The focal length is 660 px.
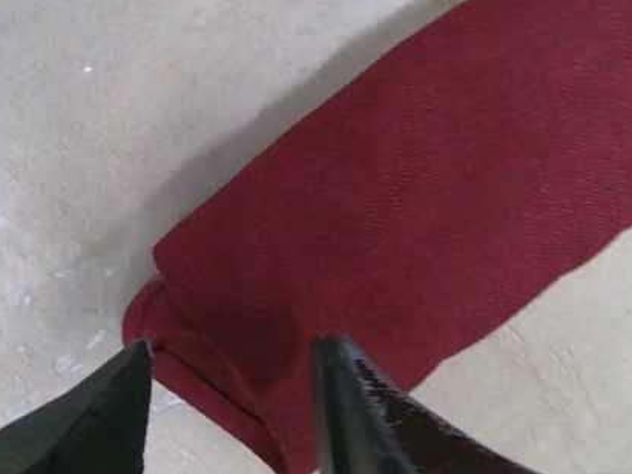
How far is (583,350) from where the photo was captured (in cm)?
23.1

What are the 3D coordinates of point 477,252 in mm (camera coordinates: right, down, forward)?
(41, 4, 172)

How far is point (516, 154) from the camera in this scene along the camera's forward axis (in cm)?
16.5

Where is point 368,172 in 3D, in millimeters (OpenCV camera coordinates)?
(13, -16, 162)

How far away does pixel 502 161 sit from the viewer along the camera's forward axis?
0.543ft

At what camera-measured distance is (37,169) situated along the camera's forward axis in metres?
0.15

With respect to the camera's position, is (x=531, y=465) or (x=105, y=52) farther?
(x=531, y=465)

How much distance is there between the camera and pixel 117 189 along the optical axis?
161 millimetres

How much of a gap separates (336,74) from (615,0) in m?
0.07

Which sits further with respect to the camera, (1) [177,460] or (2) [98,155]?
(1) [177,460]

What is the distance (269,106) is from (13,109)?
6.1 centimetres

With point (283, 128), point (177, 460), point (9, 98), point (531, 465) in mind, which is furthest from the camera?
point (531, 465)

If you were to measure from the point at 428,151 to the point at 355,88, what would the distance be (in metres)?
0.02

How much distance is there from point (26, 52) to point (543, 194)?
129 millimetres

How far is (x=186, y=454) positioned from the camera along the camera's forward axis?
199 mm

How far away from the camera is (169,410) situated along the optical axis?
191 mm

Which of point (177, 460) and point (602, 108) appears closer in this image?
point (602, 108)

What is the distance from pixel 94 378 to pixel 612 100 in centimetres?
13.6

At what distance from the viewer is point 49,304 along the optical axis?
167mm

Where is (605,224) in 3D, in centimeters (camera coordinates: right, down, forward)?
(7.7, -0.3, 18.1)

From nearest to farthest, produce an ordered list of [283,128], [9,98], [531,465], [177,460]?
[9,98], [283,128], [177,460], [531,465]

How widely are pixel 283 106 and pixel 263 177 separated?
20mm

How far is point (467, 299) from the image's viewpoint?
17.6 cm
